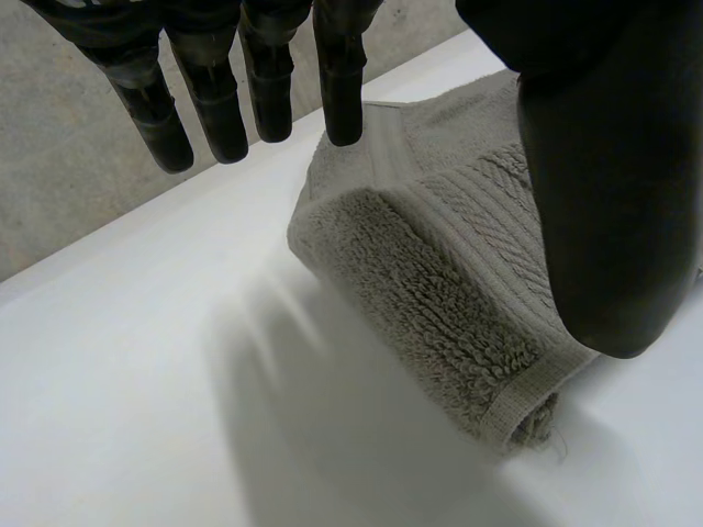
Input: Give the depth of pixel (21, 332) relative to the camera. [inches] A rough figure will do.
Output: 15 in
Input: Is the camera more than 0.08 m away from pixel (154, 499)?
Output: yes
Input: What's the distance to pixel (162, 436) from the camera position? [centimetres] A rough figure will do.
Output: 19 cm
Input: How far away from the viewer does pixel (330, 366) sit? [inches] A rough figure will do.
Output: 7 in
